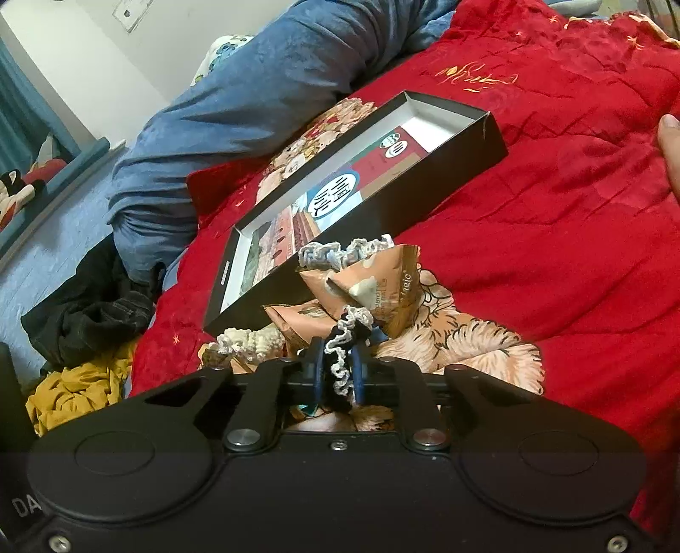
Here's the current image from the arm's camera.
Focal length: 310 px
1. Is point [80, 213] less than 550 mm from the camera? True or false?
False
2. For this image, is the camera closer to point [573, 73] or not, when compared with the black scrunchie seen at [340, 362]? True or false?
False
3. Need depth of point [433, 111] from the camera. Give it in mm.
332 mm
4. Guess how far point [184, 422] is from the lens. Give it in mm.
57 mm
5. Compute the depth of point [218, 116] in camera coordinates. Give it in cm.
65.5 cm
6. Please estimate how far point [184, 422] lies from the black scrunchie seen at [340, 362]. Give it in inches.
2.7 in
